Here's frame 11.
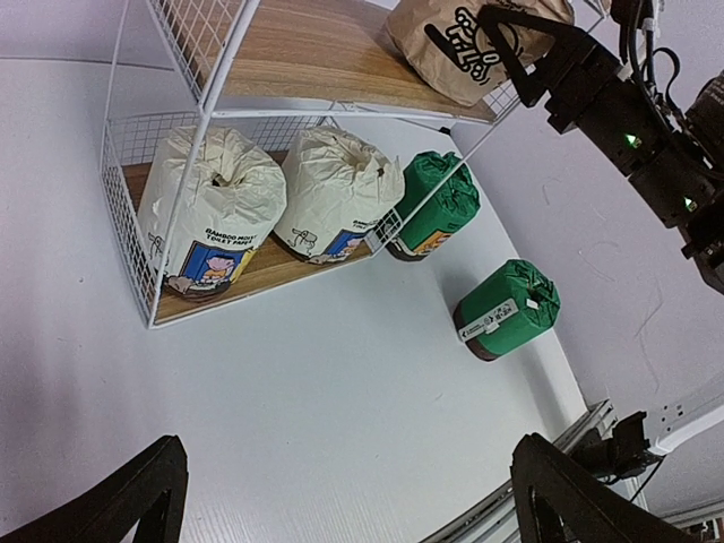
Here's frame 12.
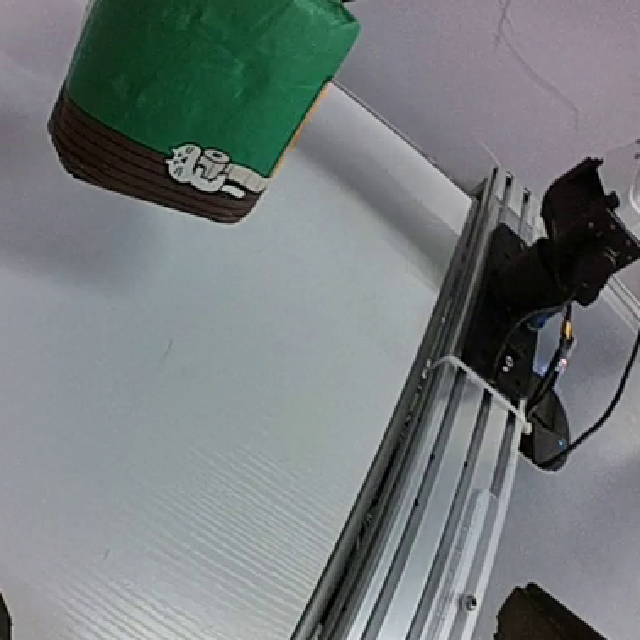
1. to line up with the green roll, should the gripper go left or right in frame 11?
right
